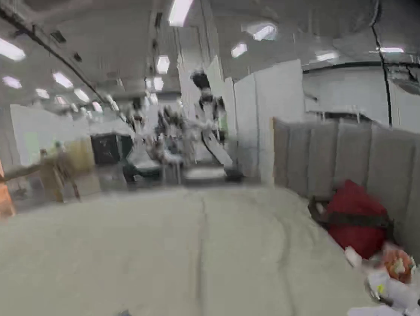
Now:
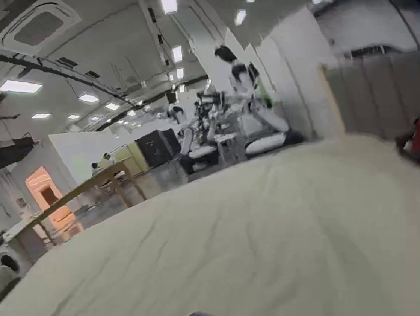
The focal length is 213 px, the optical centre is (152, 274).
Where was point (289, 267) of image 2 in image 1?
[143, 288]
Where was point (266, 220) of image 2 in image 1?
[149, 247]
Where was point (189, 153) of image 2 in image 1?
[134, 163]
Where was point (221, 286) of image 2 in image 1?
[90, 292]
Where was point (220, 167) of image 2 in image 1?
[159, 184]
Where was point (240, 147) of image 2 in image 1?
[182, 171]
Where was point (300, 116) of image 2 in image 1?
[249, 156]
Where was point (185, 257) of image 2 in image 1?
[76, 263]
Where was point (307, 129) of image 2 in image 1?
[252, 170]
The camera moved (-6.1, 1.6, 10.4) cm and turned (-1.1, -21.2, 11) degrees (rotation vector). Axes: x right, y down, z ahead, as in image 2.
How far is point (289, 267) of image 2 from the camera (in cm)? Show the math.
Match in image 1: (143, 288)
Lens distortion: too large to triangulate
Depth by eye ≈ 24.8 cm
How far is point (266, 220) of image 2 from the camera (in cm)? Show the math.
Match in image 1: (149, 247)
Lens distortion: too large to triangulate
Depth by eye ≈ 36.7 cm
